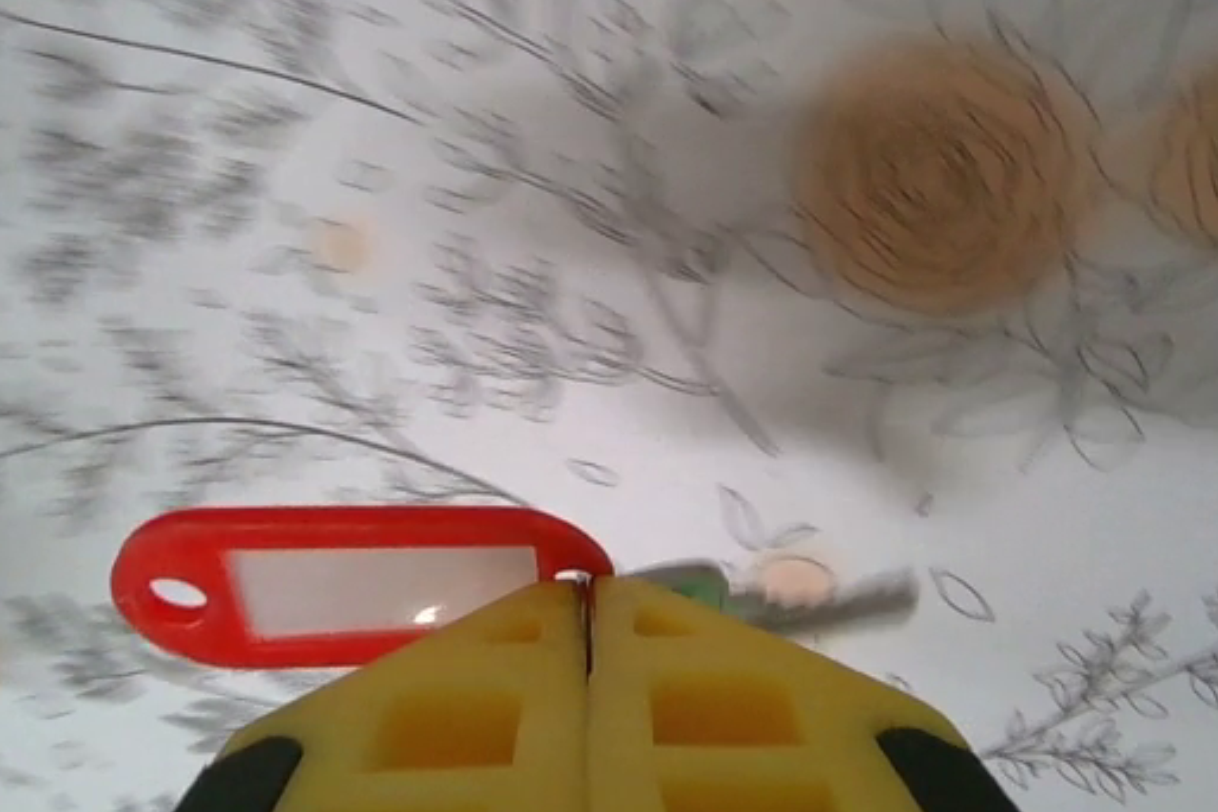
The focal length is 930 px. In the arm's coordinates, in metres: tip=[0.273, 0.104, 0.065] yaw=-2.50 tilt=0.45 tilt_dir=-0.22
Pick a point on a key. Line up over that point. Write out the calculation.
Key: at (829, 606)
Spot straight below the gripper: (687, 465)
Offset right in the picture ≈ 0.022 m
Offset up in the picture ≈ -0.020 m
Picture right, in the arm's axes = (cos(yaw), sin(yaw)) = (cos(-2.50), sin(-2.50)) = (-0.801, -0.598)
Picture up, in the arm's axes = (-sin(yaw), cos(yaw)) = (0.598, -0.801)
Move = offset right × picture right + offset up × picture up = 0.022 × (-0.801, -0.598) + (-0.020) × (0.598, -0.801) = (-0.030, 0.003) m
Target = tip + move = (0.273, 0.104) + (-0.030, 0.003) = (0.243, 0.107) m
Length of the move = √((-0.030)² + 0.003²) = 0.030 m
Lined up already (within 0.02 m)? 0.030 ≥ 0.02, so no
